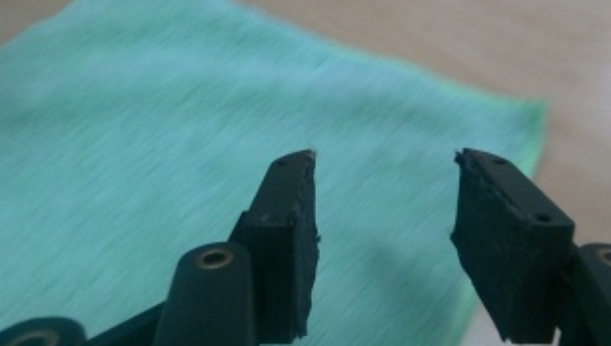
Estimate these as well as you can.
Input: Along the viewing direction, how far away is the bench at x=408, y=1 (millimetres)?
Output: Close to 224 mm.
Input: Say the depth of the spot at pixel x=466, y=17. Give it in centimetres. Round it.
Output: Depth: 21 cm.
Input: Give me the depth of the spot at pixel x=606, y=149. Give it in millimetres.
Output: Looks like 157 mm.
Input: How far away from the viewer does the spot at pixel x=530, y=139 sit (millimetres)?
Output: It's roughly 165 mm from the lens.
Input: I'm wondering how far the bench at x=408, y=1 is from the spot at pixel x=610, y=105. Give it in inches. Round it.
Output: Looks like 4 in.
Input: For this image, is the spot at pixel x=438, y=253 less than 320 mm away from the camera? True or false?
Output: true
